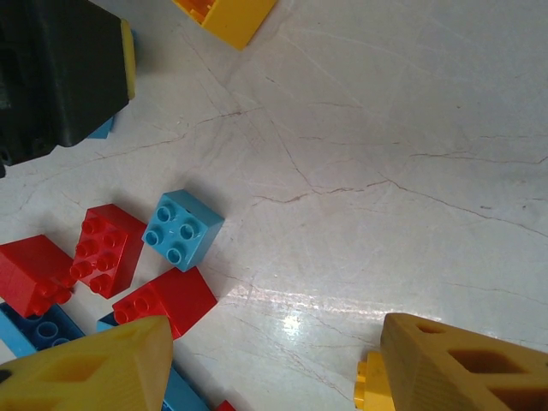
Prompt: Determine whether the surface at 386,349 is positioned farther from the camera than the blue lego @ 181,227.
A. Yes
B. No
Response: B

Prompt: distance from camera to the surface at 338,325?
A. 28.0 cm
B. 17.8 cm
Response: B

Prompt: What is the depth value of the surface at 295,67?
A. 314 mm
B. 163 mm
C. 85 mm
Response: B

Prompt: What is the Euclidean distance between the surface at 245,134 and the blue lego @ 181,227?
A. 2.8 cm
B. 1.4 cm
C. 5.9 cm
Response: C

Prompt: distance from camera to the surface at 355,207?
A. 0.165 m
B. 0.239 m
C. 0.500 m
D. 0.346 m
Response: A

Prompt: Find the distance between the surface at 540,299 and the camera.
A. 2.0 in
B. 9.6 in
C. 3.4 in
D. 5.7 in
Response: D

